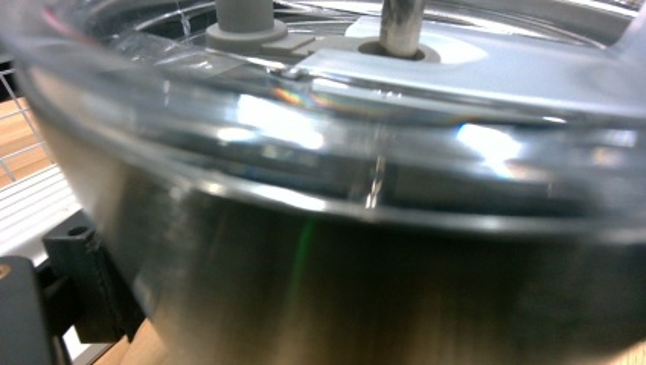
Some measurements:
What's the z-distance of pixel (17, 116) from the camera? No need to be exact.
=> roughly 32 cm
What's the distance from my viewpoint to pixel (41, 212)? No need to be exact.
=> roughly 22 cm
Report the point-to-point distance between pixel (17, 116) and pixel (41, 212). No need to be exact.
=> roughly 17 cm
